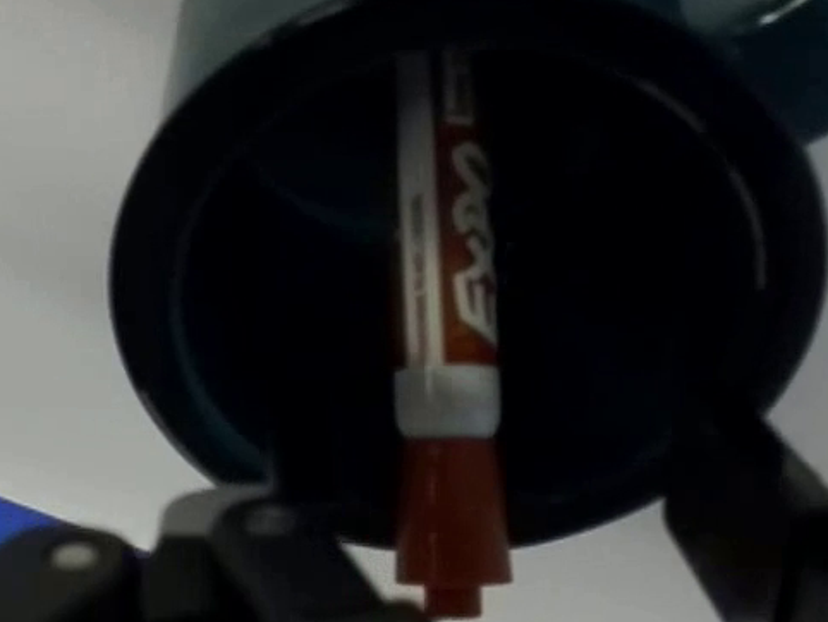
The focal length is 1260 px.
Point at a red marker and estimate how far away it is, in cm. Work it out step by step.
Location: (447, 277)
Endpoints: (401, 337), (498, 332)
Apparent size = sqrt((498 - 401)^2 + (337 - 332)^2) = 97 px
True size ≈ 1.5 cm
Distance = focal length * true size / apparent size = 1260 * 1.5 / 97 = 19.5 cm
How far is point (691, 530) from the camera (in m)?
0.160
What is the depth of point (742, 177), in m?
0.169
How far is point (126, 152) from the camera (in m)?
0.272
